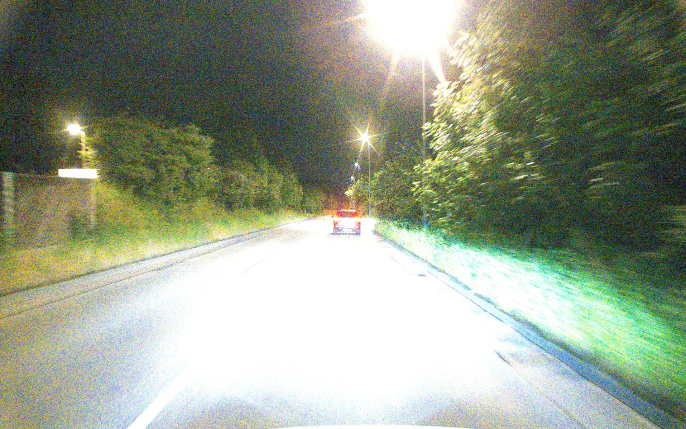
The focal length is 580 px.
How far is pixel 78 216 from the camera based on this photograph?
47.0 feet

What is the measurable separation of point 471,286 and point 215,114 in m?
37.9

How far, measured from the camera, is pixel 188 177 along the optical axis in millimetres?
24975

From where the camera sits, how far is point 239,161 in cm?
4176

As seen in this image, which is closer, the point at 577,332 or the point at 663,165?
the point at 577,332

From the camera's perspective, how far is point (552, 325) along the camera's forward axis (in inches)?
270

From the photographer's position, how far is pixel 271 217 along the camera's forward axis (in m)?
49.4

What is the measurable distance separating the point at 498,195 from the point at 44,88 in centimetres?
4804

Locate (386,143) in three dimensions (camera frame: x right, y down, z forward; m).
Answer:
(5.74, -8.86, 75.71)

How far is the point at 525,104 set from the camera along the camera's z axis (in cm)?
1006

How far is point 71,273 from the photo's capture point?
38.6 ft

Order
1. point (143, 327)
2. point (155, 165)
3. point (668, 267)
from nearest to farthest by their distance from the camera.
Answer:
1. point (668, 267)
2. point (143, 327)
3. point (155, 165)

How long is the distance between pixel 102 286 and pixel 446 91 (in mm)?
9532

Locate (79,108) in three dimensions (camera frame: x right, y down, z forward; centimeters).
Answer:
(-2329, -898, 5136)

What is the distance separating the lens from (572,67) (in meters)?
9.02

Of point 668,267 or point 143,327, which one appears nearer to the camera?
point 668,267

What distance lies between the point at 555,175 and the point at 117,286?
8577 millimetres

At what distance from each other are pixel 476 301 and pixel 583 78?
402 cm

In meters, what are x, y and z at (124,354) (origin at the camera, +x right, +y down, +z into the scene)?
(-2.38, 1.46, 6.36)

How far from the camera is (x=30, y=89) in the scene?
50182 millimetres

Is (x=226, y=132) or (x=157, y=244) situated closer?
(x=157, y=244)

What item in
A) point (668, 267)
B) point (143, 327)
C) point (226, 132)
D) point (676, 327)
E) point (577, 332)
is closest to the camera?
point (676, 327)

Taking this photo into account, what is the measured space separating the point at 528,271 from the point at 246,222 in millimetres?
28007
